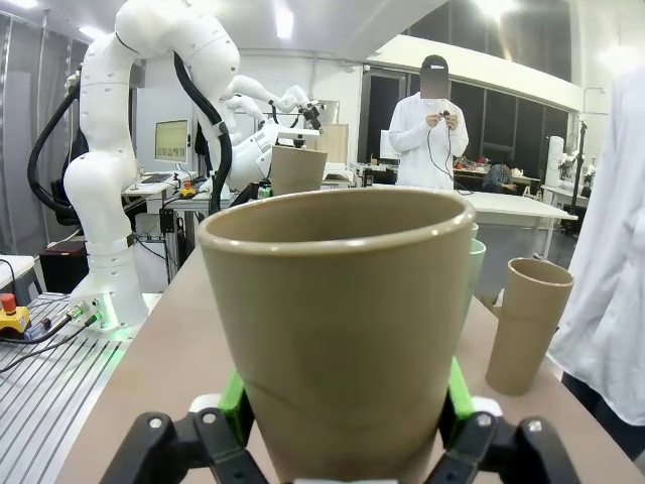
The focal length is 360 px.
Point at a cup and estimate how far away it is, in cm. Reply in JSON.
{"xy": [338, 323], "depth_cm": 7.0}
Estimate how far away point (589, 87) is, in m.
4.822
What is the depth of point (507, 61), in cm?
549.3
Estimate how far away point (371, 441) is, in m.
0.085
